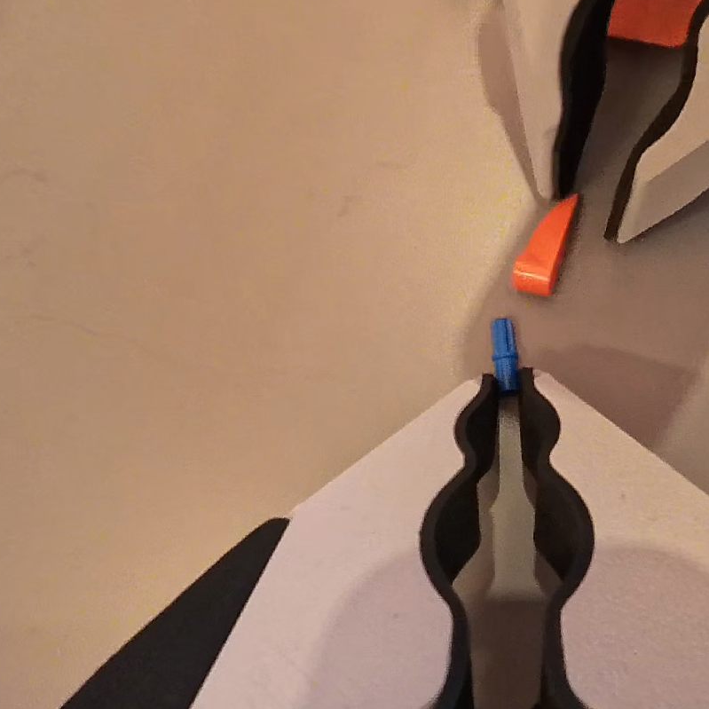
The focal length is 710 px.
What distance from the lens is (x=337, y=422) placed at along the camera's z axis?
0.161 meters

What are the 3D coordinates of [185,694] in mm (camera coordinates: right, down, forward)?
(-16, 34, 73)

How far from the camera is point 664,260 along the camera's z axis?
0.478 feet

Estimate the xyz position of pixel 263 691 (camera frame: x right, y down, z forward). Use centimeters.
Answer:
(-0.9, 3.4, 7.1)

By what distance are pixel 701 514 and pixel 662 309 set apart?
0.069 metres

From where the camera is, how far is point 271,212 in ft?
0.560

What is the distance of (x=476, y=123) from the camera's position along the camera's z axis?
6.31 inches

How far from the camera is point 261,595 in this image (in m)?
0.084

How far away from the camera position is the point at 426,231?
161 millimetres

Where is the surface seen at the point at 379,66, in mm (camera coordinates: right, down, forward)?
(7, -61, 168)

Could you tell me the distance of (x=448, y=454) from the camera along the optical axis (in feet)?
0.345

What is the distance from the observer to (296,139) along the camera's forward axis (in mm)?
171

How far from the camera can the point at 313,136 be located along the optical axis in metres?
0.170
